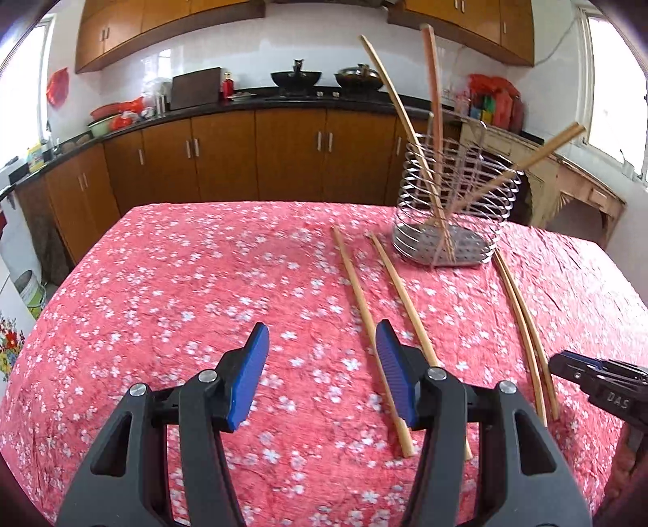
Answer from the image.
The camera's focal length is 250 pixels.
Estimate the distance from the camera to pixel <293, 267>. Report lengths in centimetres. Number only.
Answer: 24.6
What's the range from the camera to pixel <281, 305> in centimetres? Number only.
Answer: 20.6
What is the depth value of pixel <484, 254> in centimetres? Number only.
Answer: 26.3
